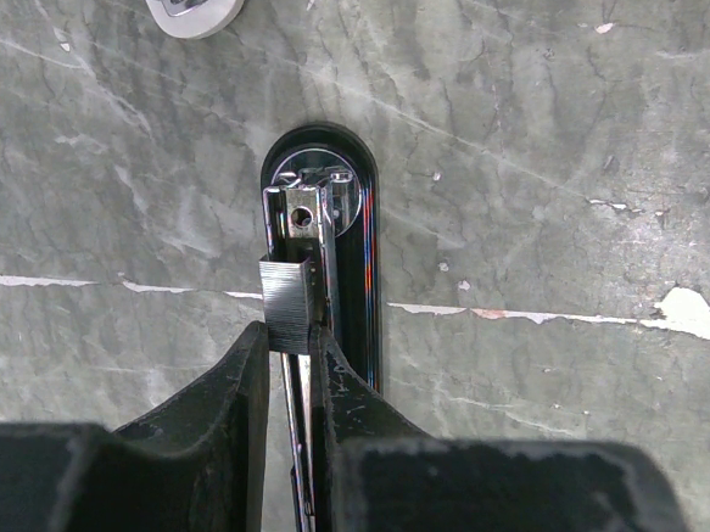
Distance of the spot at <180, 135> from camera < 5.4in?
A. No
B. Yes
A

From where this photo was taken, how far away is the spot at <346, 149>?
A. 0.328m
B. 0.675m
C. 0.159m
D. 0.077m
C

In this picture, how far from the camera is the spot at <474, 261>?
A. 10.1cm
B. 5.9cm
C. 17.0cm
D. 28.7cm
C

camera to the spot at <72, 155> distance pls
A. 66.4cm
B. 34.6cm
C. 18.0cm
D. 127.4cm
C

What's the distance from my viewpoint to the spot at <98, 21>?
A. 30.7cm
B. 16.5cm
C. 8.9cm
B

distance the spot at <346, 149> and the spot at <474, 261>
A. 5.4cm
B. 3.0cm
A

